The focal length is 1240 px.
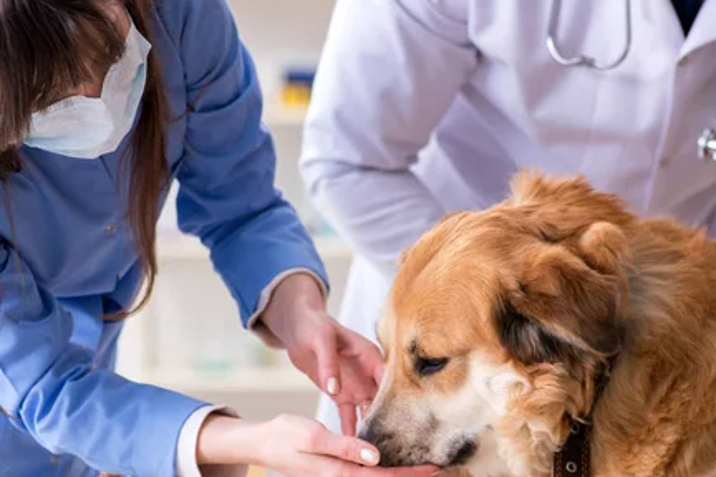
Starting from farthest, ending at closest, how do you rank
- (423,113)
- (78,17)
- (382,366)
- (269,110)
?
(269,110)
(423,113)
(382,366)
(78,17)

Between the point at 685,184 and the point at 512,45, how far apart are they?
0.43 m

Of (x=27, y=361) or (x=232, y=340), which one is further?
(x=232, y=340)

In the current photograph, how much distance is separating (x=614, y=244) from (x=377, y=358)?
43 centimetres

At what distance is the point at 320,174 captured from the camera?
84.9 inches

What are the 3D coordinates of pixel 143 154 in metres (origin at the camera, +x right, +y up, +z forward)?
(-0.29, 0.11, 1.66)

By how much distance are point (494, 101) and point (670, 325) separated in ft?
2.38

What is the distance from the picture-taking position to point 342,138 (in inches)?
83.1

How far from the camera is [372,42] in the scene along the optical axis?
6.68 ft

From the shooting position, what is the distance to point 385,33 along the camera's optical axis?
202 cm

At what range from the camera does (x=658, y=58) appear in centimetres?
197

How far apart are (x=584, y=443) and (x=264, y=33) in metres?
3.48

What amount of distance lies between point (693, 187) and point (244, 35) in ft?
9.38

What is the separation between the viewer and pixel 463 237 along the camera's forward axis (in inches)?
60.4

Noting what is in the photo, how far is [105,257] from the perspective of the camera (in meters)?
1.76

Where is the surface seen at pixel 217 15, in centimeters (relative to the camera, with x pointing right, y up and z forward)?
(-20, 32, 177)

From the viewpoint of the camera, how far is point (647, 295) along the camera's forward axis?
151 cm

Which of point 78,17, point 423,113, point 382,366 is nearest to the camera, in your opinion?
point 78,17

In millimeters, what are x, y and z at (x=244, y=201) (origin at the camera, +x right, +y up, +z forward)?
(-173, 57, 1894)

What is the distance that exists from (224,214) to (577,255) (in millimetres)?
650

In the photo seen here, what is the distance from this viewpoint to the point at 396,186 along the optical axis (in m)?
2.14

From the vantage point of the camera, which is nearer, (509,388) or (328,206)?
(509,388)

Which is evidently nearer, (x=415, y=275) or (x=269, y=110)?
(x=415, y=275)
